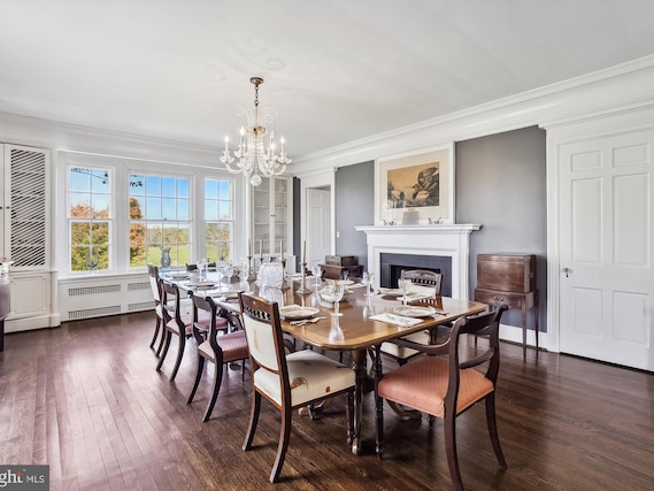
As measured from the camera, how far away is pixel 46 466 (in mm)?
1958

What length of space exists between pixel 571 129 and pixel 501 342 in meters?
2.35

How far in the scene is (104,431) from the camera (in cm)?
229

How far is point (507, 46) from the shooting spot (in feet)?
9.05

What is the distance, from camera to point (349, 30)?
2556 mm

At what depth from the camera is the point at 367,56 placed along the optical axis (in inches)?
115

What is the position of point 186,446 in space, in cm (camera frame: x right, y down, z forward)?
(-81, 116, 212)

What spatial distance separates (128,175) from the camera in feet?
18.6

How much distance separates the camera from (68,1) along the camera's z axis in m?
2.30

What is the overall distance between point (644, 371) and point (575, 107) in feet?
8.16

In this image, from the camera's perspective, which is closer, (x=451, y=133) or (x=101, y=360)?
(x=101, y=360)

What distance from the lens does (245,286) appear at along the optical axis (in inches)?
127

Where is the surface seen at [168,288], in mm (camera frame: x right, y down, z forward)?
(-1356, 364, 3146)

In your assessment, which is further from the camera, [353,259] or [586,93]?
[353,259]

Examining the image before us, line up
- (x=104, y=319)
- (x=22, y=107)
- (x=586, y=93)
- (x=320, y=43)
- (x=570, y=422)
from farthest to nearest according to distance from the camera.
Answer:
(x=104, y=319)
(x=22, y=107)
(x=586, y=93)
(x=320, y=43)
(x=570, y=422)

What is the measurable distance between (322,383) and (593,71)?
355 cm

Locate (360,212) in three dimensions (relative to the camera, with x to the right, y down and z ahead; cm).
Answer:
(55, -54, 584)

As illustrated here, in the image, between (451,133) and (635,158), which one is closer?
(635,158)

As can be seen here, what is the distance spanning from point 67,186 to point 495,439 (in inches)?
234

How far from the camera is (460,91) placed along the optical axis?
3644mm

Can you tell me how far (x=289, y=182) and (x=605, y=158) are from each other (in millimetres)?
5154

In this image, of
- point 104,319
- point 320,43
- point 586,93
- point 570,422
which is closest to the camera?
point 570,422

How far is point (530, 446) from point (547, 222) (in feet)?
7.96
